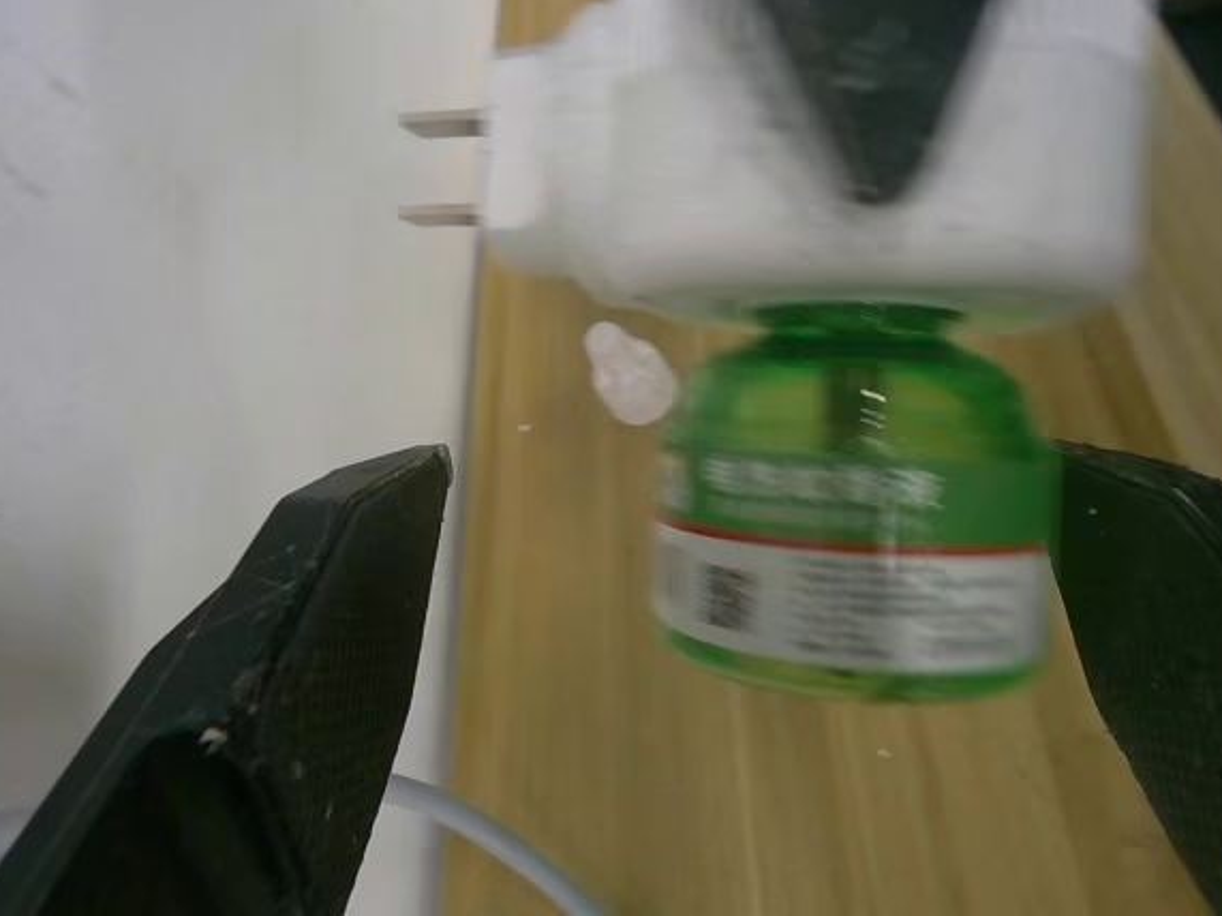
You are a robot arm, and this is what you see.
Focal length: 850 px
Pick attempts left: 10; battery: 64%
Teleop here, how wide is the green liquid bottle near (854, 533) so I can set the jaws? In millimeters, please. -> ~39 millimetres
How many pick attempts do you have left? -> I have 10 pick attempts left.
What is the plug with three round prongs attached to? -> The plug actually has two flat prongs, and it is part of the white device above the green bottle.
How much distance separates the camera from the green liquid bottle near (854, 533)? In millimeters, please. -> ~76 millimetres
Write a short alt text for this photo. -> A blurry close-up of a white plug-in device with a green bottle attached beneath it, seen between dark gripper fingers over a wooden surface.
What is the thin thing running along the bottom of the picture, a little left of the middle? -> It is a light grey or white cable.
